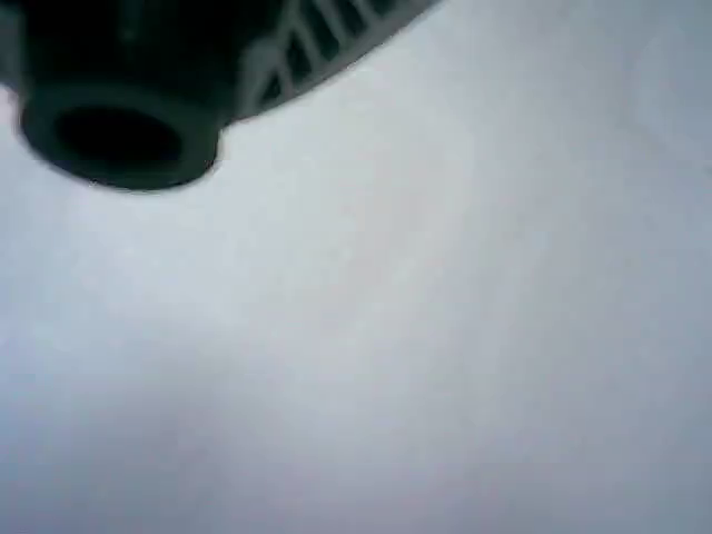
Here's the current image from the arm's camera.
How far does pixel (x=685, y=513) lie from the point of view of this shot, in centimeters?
24.1 cm.
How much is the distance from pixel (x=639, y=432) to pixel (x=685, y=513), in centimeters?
5.8 cm.
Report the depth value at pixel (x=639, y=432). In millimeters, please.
226 mm.
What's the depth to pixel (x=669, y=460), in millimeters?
231 mm.
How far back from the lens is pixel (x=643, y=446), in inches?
9.0 in.
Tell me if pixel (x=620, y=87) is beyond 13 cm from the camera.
Yep.
